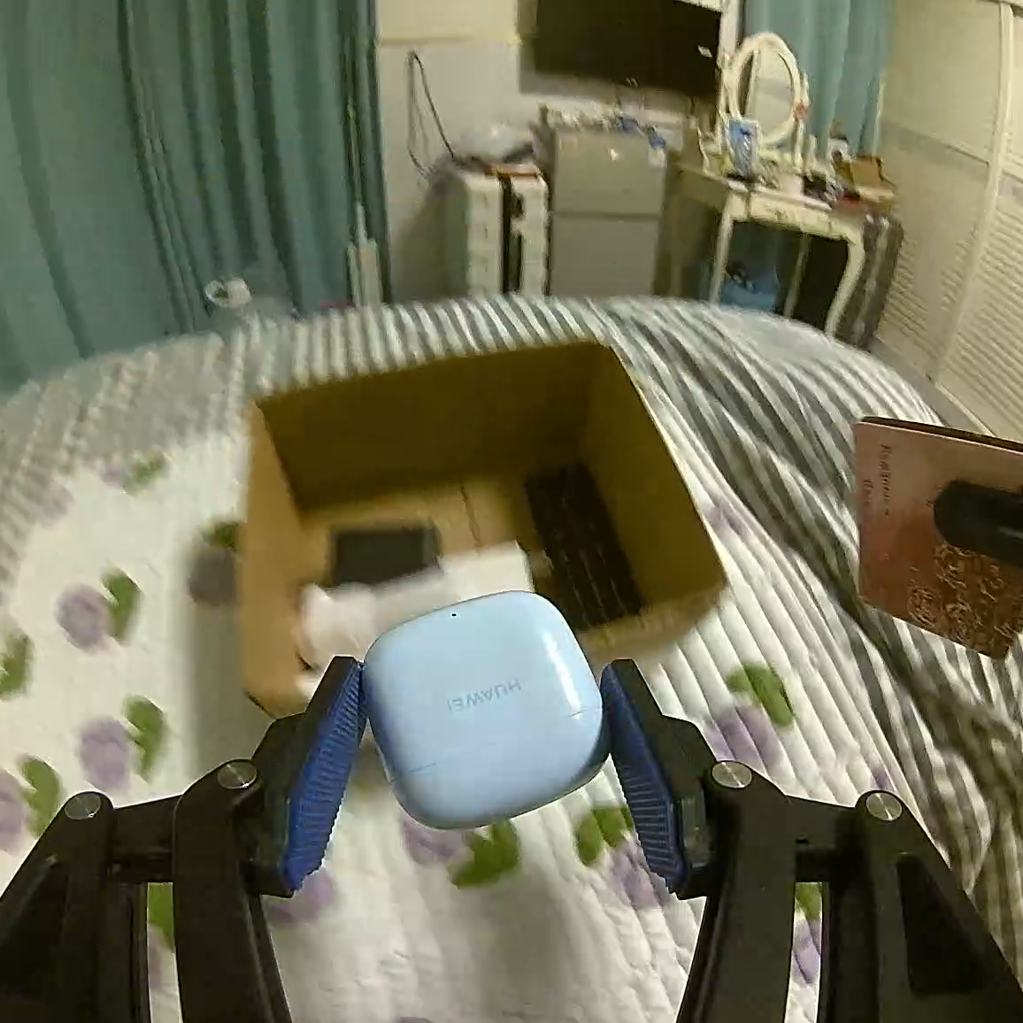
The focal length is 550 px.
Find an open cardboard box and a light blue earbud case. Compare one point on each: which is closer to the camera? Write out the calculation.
Open cardboard box: pixel (680, 503), depth: about 26.1 cm
Light blue earbud case: pixel (490, 711), depth: about 10.2 cm
Compare the depths: 10.2 < 26.1
Answer: light blue earbud case
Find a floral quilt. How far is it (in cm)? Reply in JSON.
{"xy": [61, 635], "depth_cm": 27.3}
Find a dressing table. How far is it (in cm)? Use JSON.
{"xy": [769, 193], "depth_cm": 143.2}
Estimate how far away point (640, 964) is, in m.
0.203
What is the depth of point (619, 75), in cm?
141.6
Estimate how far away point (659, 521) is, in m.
0.286
